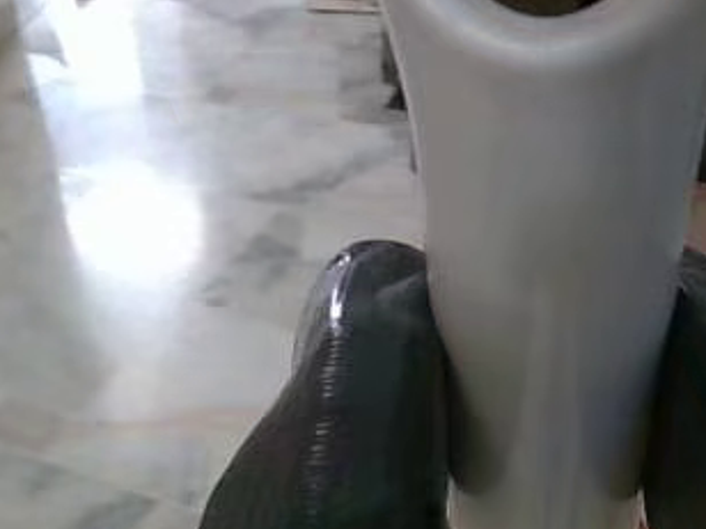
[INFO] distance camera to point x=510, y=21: 0.060 m
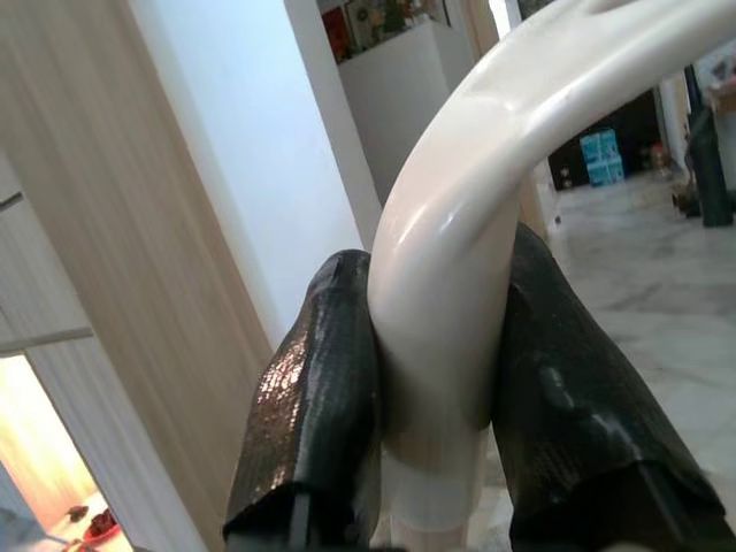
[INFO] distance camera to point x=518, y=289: 0.069 m
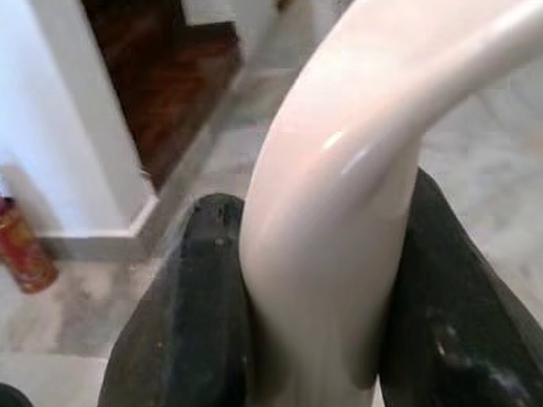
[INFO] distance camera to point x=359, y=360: 0.072 m
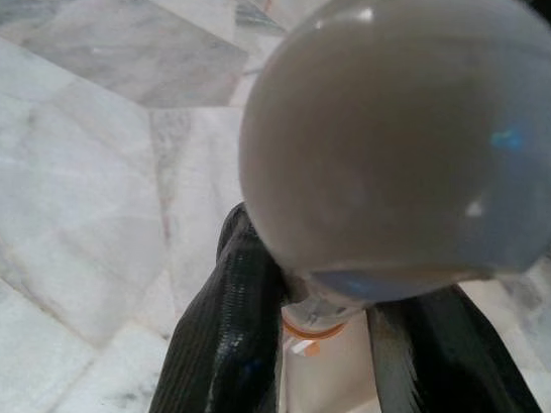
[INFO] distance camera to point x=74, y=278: 0.721 m
